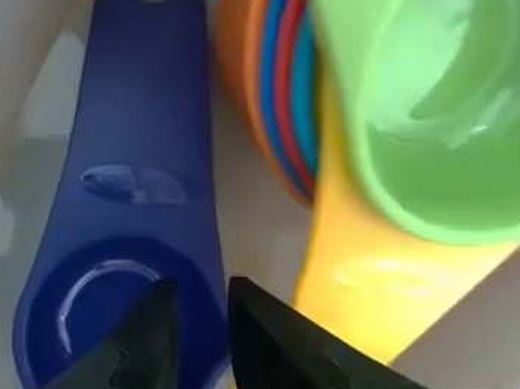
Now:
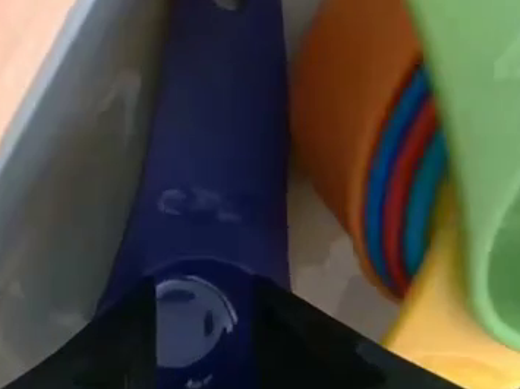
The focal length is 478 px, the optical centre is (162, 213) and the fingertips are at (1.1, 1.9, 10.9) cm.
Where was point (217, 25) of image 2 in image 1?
[142, 17]
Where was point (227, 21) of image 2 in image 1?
[152, 12]
